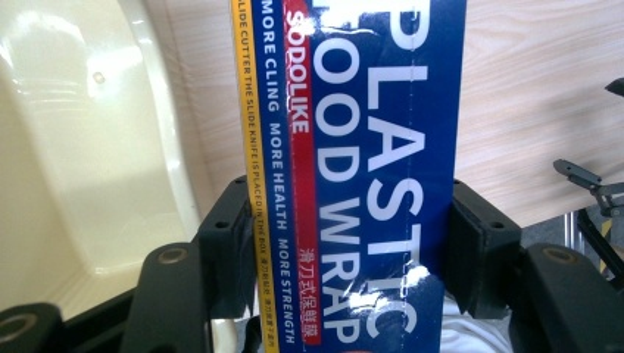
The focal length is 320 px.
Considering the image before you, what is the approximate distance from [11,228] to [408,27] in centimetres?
31.5

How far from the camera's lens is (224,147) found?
0.316 m

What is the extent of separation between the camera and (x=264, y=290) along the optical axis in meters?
0.087

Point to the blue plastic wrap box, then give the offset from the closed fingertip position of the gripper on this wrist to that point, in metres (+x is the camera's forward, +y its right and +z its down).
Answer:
(353, 177), offset (-0.033, 0.001, -0.007)

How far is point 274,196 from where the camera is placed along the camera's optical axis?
0.081 m

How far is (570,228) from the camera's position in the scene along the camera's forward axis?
4.032 feet

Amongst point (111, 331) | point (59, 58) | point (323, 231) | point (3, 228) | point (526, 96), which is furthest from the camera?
point (526, 96)

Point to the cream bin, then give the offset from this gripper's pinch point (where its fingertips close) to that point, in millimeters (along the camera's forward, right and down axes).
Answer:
(81,169), offset (182, -225, -14)

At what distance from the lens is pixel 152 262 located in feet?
0.211

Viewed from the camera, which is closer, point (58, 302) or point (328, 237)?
point (328, 237)

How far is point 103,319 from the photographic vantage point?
63 mm

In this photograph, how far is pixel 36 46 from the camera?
264 mm

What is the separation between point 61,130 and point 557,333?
1.176ft

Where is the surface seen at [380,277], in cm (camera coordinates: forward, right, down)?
(8.7, 1.9, 2.7)

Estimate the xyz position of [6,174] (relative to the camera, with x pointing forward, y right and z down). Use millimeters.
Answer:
(250, -241, -2)

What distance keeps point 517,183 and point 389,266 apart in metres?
0.398

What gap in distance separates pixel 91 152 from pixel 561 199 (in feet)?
1.830

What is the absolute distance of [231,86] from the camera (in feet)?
0.992

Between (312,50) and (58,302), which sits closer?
(312,50)
